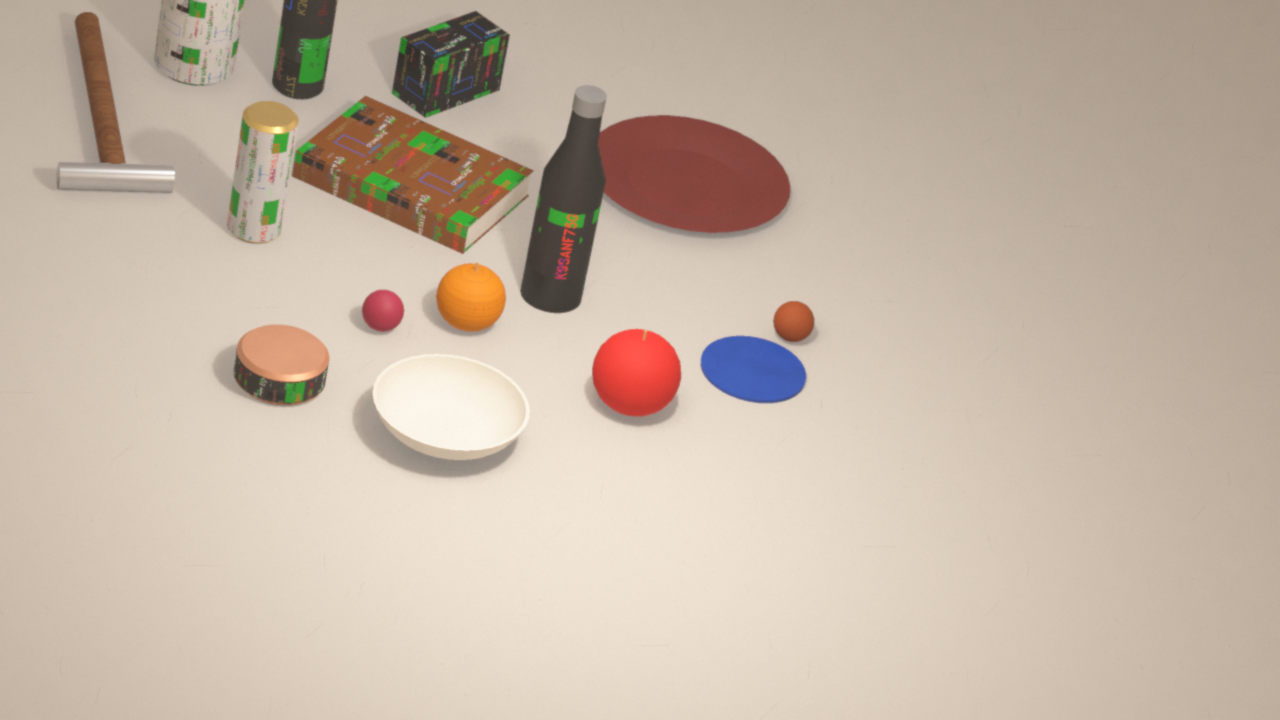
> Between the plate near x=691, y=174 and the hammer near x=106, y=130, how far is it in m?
approximately 0.59 metres
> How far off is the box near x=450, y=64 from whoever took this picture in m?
approximately 4.29 metres
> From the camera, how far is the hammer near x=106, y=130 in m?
approximately 4.15 metres
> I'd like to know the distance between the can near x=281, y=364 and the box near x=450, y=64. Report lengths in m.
approximately 0.53 metres
